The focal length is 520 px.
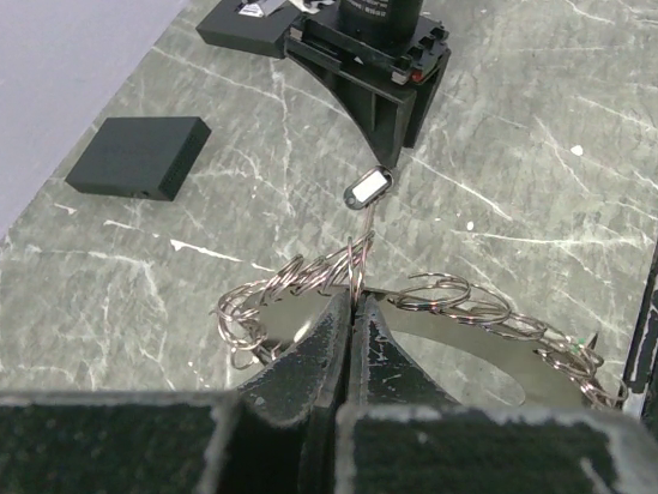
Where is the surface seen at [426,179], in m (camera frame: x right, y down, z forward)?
(0.086, -0.059, 0.449)

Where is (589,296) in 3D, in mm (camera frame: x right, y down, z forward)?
(179, 34, 340)

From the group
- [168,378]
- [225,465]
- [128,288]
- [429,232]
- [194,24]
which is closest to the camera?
[225,465]

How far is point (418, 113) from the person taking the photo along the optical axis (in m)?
0.416

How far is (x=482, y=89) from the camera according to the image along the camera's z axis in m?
0.475

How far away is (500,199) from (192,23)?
575mm

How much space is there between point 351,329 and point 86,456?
85 millimetres

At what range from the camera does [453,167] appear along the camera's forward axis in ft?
1.454

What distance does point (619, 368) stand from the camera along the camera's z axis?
0.310 metres

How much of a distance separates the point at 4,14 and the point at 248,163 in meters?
0.358

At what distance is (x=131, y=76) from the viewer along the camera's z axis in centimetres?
76.2

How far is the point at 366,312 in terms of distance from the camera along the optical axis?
12.6cm

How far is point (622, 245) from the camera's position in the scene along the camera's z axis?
34.7 centimetres

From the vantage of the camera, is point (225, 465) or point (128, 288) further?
point (128, 288)

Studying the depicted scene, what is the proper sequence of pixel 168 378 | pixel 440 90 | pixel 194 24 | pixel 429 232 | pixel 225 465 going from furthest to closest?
pixel 194 24, pixel 440 90, pixel 168 378, pixel 429 232, pixel 225 465

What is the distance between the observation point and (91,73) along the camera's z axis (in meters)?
0.734

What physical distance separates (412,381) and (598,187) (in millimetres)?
356

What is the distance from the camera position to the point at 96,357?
19.94 inches

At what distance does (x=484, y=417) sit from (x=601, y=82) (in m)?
0.476

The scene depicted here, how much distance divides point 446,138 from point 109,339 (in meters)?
0.369

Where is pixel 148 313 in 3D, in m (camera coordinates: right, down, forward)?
(-0.169, 0.063, 0.507)

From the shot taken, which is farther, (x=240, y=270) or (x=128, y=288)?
(x=128, y=288)

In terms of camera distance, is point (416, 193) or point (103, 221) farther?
point (103, 221)
